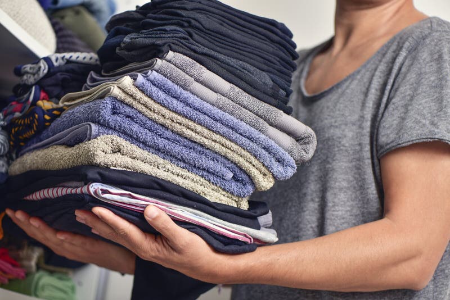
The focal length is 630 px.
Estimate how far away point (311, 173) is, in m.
0.976
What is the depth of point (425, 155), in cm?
79.1
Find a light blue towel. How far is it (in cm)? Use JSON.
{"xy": [152, 142], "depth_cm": 72.4}
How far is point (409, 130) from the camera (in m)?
0.799
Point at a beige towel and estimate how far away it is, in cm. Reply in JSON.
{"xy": [121, 160], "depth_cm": 70.0}
